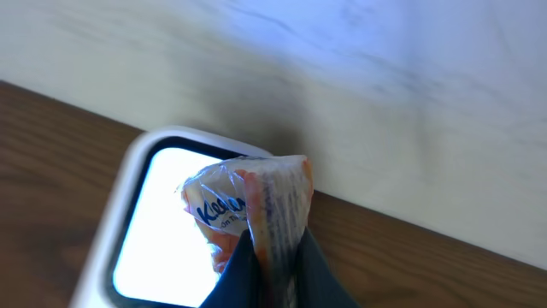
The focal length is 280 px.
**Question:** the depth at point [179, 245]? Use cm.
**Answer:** The depth is 13.3 cm.

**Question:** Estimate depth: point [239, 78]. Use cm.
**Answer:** The depth is 16.6 cm.

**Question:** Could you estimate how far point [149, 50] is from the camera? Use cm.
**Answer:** I'd say 16.0 cm.

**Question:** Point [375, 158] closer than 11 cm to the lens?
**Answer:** no

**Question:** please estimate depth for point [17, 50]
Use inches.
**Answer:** 7.1 in from the camera.

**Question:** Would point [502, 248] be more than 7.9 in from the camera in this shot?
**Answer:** yes

